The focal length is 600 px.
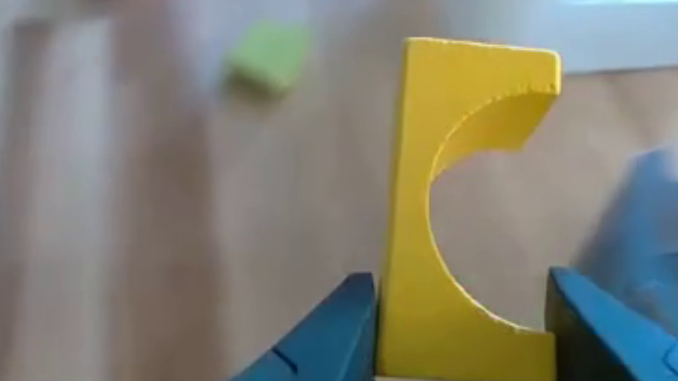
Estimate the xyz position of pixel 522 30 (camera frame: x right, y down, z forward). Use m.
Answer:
(0.094, -0.082, 0.300)

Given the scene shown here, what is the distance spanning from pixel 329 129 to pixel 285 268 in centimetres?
7.9

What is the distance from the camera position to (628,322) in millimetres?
80

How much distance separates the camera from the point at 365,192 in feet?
0.92

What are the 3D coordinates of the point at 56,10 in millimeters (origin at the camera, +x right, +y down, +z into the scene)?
(-143, -92, 322)

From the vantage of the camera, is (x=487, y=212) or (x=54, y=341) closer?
(x=54, y=341)

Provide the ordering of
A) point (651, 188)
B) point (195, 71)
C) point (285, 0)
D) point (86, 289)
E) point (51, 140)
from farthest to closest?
point (285, 0), point (195, 71), point (51, 140), point (86, 289), point (651, 188)

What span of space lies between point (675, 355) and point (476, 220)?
21.0 centimetres

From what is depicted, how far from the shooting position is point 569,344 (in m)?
0.08

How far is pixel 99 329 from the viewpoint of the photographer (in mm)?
232

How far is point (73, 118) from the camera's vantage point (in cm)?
28.5

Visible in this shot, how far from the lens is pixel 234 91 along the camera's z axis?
0.30 m

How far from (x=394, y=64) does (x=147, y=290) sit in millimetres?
174

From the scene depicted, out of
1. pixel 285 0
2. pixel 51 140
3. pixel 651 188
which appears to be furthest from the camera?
pixel 285 0

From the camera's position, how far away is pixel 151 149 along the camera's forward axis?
280mm

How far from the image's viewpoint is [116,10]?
0.33 m

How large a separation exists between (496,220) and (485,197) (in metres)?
0.01

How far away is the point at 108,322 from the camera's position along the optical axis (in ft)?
0.77

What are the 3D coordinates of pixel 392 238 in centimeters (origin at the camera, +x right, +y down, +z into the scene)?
(0.9, 0.8, 9.9)

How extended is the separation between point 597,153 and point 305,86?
157 mm

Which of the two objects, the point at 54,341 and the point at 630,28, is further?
the point at 630,28

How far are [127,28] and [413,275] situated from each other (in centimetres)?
27.1

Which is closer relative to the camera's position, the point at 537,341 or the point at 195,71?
the point at 537,341
